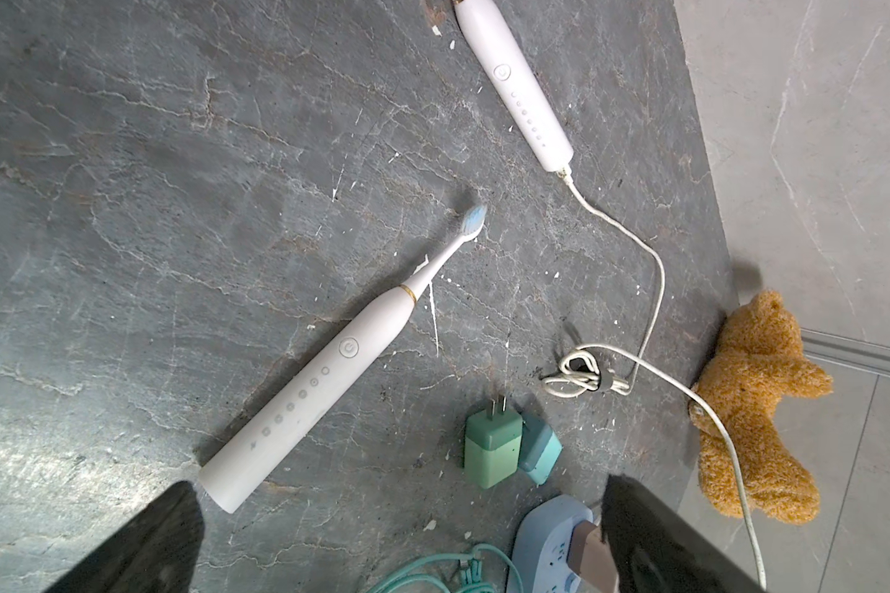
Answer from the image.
<question>Were the green adapter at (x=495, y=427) dragged directly toward the gripper, would it drift right or left in this view?</question>
<answer>left</answer>
<question>Scanning the camera image from right to left, does the green adapter show up earlier than the gripper?</question>
<answer>yes</answer>
